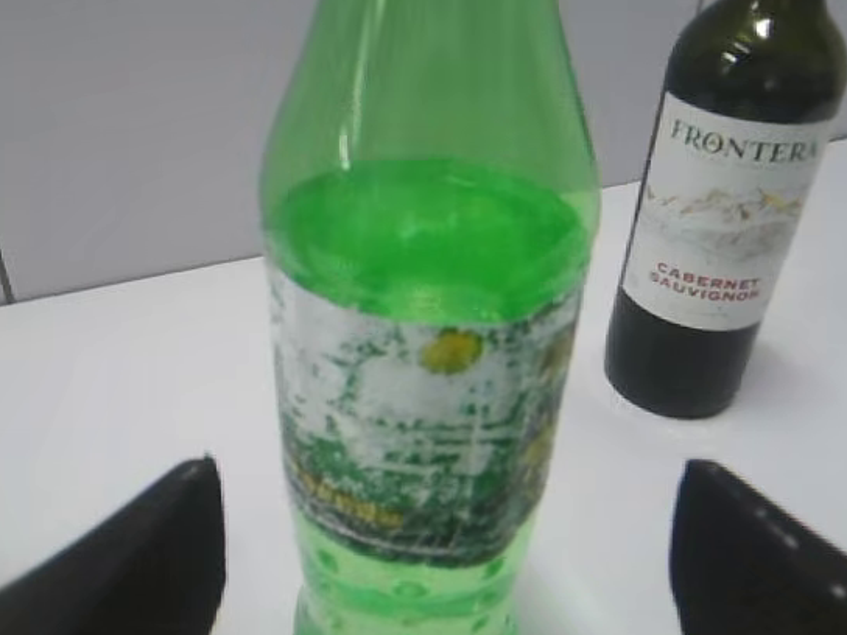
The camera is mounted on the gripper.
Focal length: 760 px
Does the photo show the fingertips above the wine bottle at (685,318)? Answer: no
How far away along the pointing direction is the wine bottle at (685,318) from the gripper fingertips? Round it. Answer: 0.16 m
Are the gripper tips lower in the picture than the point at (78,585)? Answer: no
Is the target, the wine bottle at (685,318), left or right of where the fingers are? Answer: right
